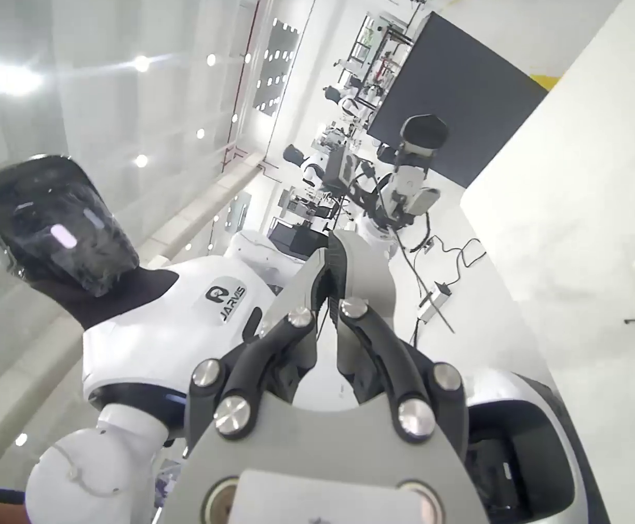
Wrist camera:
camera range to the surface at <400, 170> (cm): 34
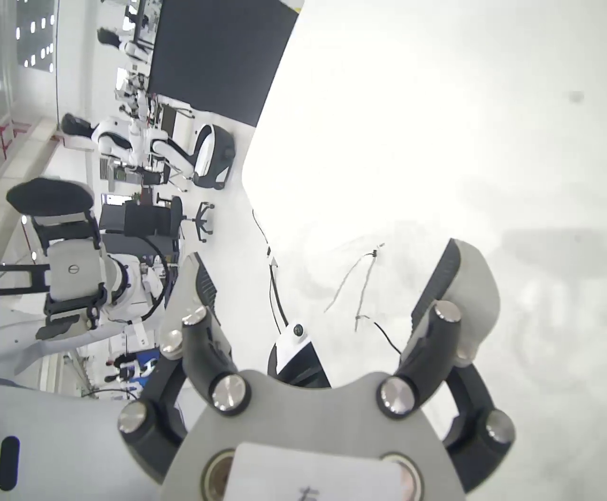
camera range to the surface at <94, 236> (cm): 23
